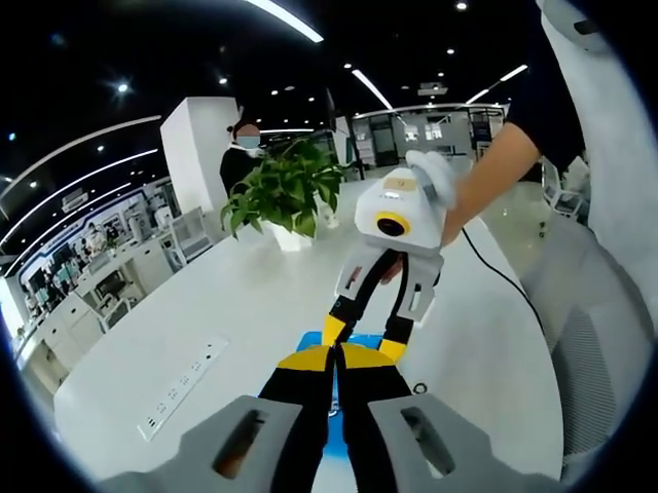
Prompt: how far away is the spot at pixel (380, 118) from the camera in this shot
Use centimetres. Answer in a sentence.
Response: The distance from the camera to the spot at pixel (380, 118) is 518.9 cm.

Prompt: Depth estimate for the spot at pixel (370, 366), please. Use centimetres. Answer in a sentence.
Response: The spot at pixel (370, 366) sits 7.9 cm from the camera.

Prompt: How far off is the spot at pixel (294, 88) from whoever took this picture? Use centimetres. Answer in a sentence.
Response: From the viewpoint of this photo, the spot at pixel (294, 88) is 346.1 cm away.

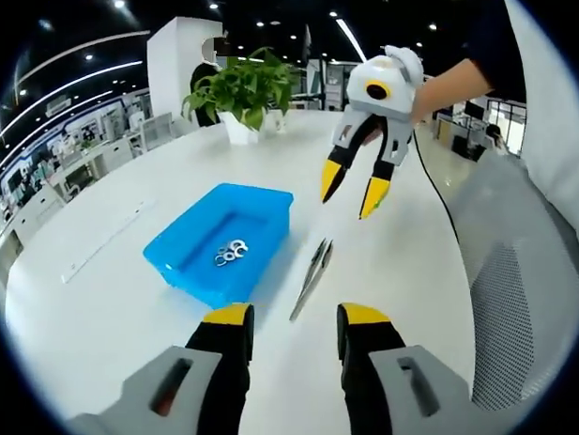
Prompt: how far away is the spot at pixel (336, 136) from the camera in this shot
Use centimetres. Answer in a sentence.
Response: The distance from the camera to the spot at pixel (336, 136) is 22.3 cm.

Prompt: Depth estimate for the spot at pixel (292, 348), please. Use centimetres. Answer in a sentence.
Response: The spot at pixel (292, 348) sits 14.8 cm from the camera.

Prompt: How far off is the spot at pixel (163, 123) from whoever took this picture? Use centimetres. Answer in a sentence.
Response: From the viewpoint of this photo, the spot at pixel (163, 123) is 190.6 cm away.

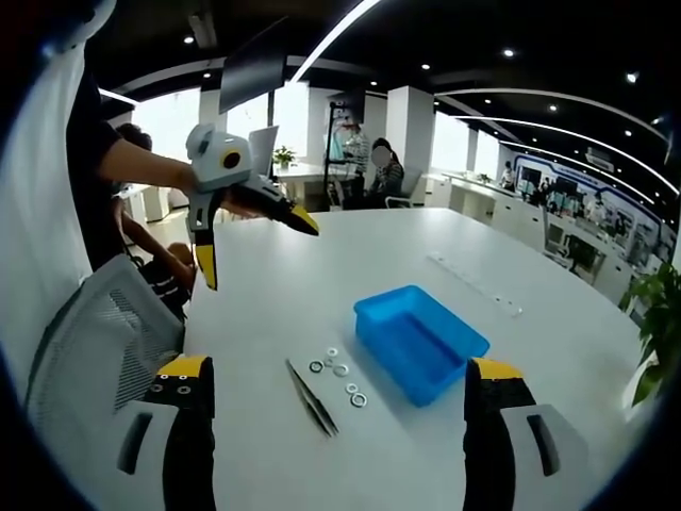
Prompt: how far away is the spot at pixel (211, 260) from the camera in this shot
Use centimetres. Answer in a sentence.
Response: The distance from the camera to the spot at pixel (211, 260) is 21.9 cm.

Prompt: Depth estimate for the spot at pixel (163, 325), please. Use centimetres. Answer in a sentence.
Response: The spot at pixel (163, 325) sits 25.1 cm from the camera.

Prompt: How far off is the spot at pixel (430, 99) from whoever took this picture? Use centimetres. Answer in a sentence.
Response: From the viewpoint of this photo, the spot at pixel (430, 99) is 348.0 cm away.

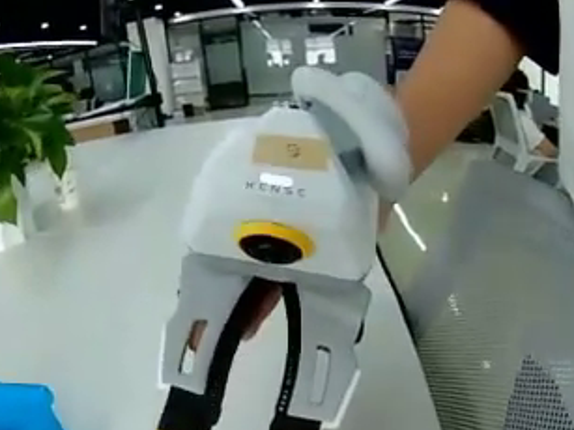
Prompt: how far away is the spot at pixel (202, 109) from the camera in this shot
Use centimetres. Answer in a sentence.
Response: The distance from the camera to the spot at pixel (202, 109) is 583.6 cm.

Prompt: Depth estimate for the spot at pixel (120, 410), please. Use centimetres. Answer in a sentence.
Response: The spot at pixel (120, 410) sits 25.3 cm from the camera.

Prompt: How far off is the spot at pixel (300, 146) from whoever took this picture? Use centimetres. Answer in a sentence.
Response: From the viewpoint of this photo, the spot at pixel (300, 146) is 13.1 cm away.

